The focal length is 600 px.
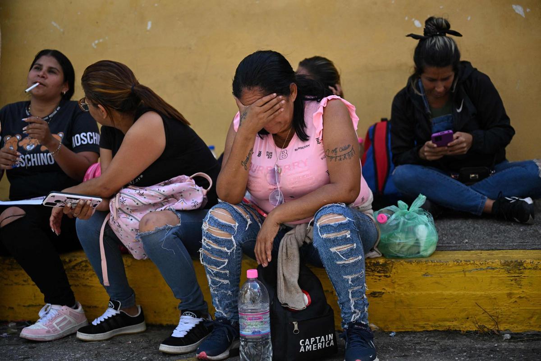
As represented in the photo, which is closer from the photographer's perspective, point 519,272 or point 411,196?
point 519,272

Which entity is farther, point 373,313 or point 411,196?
point 411,196

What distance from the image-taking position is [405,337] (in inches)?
124

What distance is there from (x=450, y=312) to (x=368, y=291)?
0.44 metres

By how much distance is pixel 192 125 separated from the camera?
502 centimetres

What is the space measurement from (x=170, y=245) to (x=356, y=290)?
100 centimetres

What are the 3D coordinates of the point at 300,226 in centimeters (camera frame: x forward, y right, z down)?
(290, 15, 22)

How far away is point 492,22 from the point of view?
439cm

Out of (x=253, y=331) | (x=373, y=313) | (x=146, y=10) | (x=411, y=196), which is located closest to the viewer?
(x=253, y=331)

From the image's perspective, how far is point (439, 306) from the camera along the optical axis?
316 centimetres

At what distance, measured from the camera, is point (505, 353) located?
285 centimetres

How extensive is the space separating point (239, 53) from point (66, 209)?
220 centimetres

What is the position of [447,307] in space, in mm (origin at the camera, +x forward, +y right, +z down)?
(3154, 924, 662)

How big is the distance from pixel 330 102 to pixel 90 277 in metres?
1.85

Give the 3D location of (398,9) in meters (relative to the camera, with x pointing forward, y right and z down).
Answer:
(4.54, 0.97, -1.29)

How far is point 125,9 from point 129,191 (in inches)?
92.1

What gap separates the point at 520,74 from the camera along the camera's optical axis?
4398 mm

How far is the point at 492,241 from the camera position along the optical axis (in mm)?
3475

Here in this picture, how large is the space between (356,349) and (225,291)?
71 cm

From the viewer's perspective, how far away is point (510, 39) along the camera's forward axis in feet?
14.4

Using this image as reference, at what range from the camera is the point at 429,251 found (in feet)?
10.5

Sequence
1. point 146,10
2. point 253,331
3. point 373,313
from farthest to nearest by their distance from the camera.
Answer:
point 146,10, point 373,313, point 253,331
